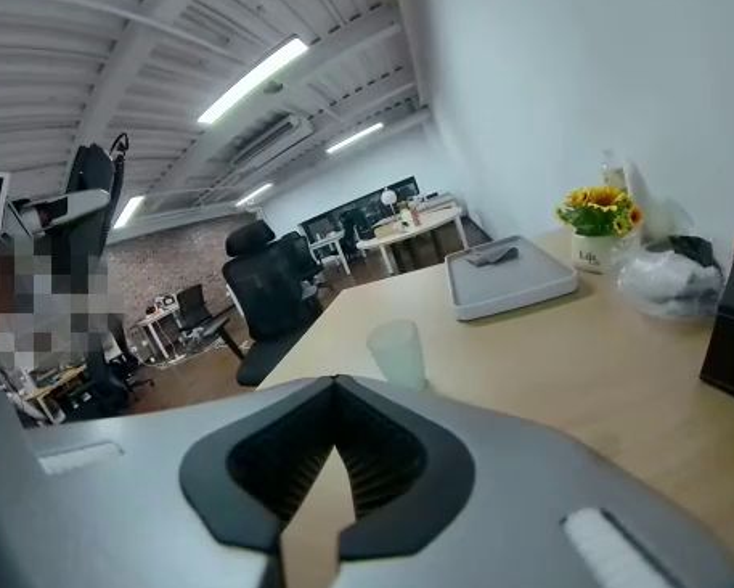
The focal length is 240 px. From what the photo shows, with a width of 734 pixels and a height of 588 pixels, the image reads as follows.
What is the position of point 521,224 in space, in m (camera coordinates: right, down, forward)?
(1.149, -0.484, 1.607)

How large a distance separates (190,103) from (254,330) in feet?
8.818

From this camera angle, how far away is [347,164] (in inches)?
168.29

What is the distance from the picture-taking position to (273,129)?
3009mm

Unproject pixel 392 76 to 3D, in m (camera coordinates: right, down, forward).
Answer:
(0.509, -3.489, 3.022)

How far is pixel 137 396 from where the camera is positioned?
2.341 metres

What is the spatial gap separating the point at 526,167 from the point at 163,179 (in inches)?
192.37

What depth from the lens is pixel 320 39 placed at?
5.608 ft

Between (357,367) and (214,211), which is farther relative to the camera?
(214,211)

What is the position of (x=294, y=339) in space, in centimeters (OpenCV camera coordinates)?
(-40.9, 26.8, 135.0)

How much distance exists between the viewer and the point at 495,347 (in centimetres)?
37.9

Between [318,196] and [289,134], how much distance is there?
147.7 centimetres

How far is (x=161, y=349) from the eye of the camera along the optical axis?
3.362 m

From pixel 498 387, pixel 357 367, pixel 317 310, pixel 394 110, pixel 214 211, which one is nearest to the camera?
pixel 498 387

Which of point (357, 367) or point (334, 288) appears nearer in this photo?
point (357, 367)

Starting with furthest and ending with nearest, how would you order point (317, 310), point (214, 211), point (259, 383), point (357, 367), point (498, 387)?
1. point (214, 211)
2. point (317, 310)
3. point (259, 383)
4. point (357, 367)
5. point (498, 387)

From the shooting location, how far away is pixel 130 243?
3.275 metres

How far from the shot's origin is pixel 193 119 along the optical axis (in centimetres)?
209.8

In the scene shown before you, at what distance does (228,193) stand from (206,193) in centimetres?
47.7

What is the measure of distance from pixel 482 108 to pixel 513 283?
5.080ft

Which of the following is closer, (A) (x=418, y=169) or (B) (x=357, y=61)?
(B) (x=357, y=61)

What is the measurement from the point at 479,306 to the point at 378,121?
483.6 centimetres

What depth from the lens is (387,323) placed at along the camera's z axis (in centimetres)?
40.0
